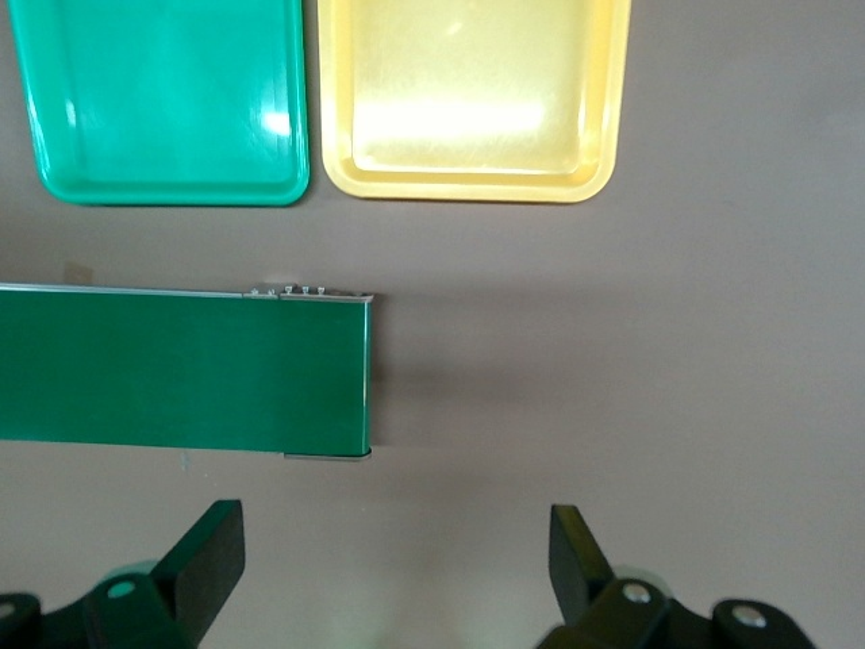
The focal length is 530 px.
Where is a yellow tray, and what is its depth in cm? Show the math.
Position in the image: (461, 100)
Opposite edges: (322, 101), (619, 101)
Apparent size = 619 - 322 = 297 px
Real size ≈ 26.6 cm
Distance = focal length · real size / apparent size = 530 · 26.6 / 297 = 47.5 cm
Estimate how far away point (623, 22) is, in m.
0.445
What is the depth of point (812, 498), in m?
0.580
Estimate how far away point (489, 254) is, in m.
0.520
